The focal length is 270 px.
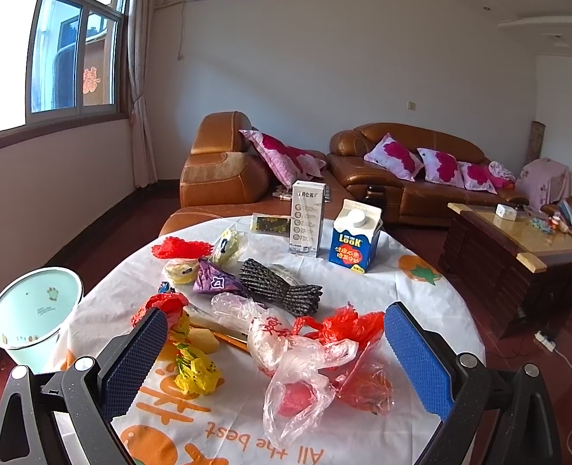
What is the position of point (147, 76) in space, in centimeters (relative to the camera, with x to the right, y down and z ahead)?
(-144.5, -165.8, 218.7)

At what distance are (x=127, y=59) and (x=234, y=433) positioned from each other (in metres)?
2.809

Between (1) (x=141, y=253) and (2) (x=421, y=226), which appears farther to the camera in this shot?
(2) (x=421, y=226)

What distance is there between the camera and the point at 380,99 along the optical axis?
2539mm

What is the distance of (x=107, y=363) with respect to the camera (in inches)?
2.47

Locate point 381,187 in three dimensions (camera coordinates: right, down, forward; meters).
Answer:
(0.735, -0.343, 1.941)

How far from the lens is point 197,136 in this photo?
4.961 feet

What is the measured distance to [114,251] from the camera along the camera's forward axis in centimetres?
160.9

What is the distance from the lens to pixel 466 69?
90.20 inches

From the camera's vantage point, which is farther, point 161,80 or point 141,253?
point 161,80

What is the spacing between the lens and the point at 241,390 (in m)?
0.235

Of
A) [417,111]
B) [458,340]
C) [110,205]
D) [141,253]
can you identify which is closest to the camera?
[458,340]

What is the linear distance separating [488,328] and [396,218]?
118.1cm

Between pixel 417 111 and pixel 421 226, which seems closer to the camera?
pixel 421 226

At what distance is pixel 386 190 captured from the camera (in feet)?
6.411

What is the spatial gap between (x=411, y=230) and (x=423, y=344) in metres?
2.259

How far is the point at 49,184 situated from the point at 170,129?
1.564 m

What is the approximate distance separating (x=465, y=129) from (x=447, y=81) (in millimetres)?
650

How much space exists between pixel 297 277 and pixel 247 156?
45.87 inches

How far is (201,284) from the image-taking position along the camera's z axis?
0.364m

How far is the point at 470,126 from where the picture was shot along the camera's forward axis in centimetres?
260.6

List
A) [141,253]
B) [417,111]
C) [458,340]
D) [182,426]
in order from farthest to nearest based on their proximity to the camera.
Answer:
[417,111] > [141,253] > [458,340] > [182,426]

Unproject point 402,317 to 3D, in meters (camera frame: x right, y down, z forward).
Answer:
(0.046, 0.033, 0.095)
